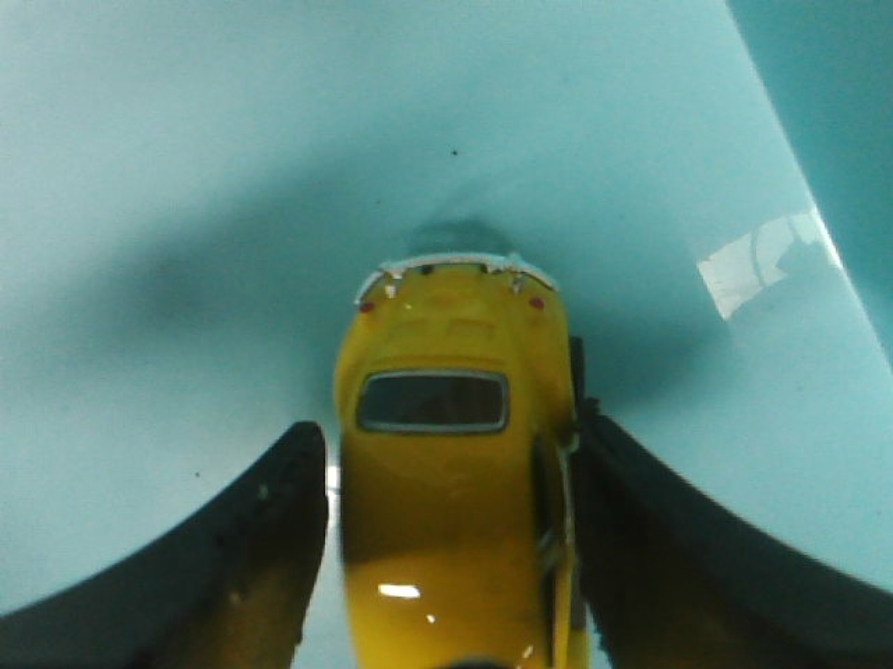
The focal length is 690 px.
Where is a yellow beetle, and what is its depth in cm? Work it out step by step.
Location: (454, 383)
Edge pixels: (342, 470), (565, 458)
Apparent size = √((565 − 342)² + (470 − 458)²) = 223 px
Physical size ≈ 3.6 cm
Depth = focal length × physical size ÷ apparent size = 690 × 3.6 ÷ 223 = 11.1 cm
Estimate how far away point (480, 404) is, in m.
0.106
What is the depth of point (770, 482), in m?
0.152
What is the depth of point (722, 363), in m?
0.147
